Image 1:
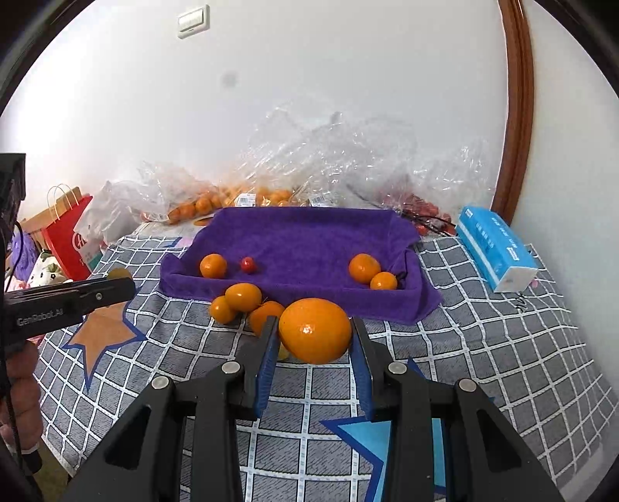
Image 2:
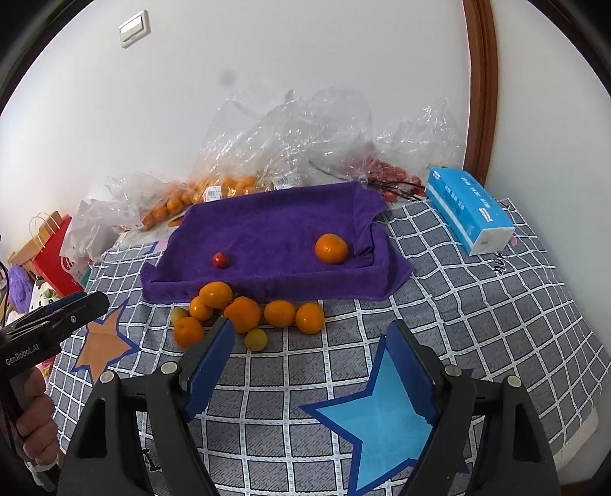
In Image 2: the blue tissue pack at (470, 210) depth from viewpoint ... 26.8 centimetres
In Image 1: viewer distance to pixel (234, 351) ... 23.8 centimetres
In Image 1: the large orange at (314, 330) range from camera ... 9.7 centimetres
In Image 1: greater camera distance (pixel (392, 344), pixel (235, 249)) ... pixel (235, 249)
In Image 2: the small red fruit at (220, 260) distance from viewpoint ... 32.4 centimetres
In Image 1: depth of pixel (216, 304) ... 25.9 centimetres
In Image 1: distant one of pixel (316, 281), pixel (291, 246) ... pixel (291, 246)
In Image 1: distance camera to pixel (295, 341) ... 9.9 centimetres
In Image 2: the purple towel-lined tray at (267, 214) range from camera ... 41.8 centimetres
